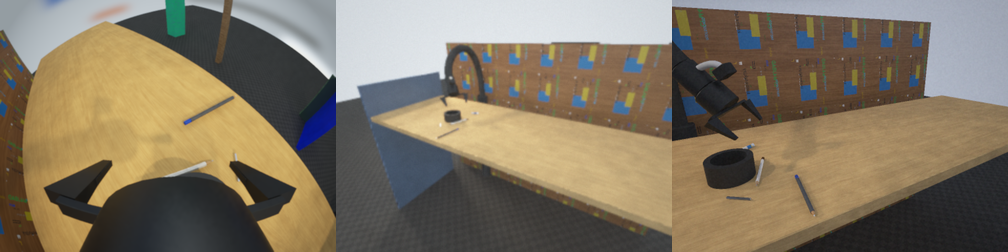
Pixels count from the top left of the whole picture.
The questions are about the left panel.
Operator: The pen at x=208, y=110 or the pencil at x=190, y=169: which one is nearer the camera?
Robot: the pencil
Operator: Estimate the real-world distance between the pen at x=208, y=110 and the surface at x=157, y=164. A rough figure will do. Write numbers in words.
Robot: fourteen centimetres
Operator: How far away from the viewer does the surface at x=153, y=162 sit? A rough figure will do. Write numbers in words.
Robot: twenty-three centimetres
